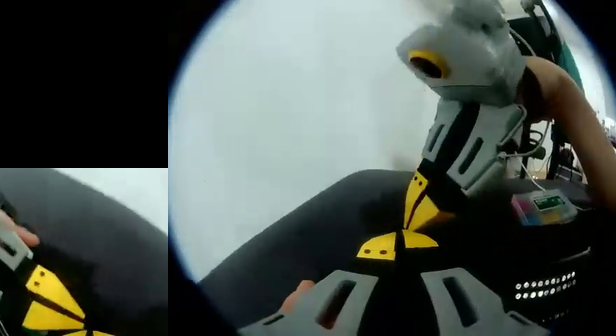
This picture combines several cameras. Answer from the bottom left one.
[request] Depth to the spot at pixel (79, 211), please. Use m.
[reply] 0.297 m.
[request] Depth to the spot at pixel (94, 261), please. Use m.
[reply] 0.205 m.
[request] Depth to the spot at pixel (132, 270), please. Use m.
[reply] 0.200 m.
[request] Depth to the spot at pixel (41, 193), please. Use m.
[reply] 0.346 m.
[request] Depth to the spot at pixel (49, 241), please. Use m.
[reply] 0.222 m.
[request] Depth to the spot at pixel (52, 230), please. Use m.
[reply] 0.242 m.
